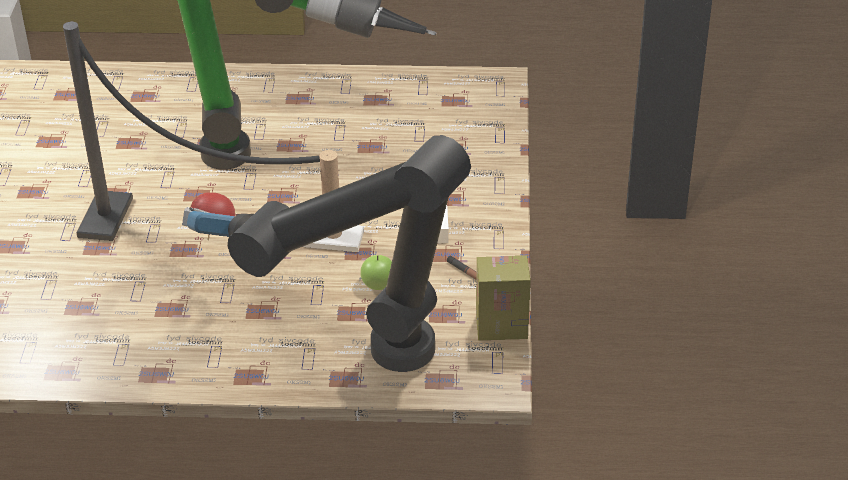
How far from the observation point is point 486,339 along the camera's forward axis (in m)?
2.592

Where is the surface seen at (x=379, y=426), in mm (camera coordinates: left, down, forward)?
(102, 426, 3666)

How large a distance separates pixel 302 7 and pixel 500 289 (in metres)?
0.670

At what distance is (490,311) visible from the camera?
2.553m

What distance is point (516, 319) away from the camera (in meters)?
2.566

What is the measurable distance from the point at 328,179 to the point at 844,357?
166.7 cm

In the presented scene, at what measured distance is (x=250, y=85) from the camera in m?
3.149

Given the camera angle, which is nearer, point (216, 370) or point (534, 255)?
point (216, 370)

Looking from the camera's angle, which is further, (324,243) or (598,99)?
(598,99)

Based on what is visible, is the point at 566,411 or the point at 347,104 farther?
the point at 566,411

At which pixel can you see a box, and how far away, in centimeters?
[502,297], 253.4 centimeters

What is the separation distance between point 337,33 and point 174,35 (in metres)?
0.500

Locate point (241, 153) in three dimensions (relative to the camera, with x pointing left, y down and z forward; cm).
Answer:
(33.4, -15.8, 293.5)

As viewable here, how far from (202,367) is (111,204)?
44.4cm

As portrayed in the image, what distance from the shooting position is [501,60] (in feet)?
15.709

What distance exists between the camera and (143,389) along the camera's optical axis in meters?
2.520

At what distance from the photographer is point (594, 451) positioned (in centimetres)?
360.1

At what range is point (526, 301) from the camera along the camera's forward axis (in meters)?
2.541
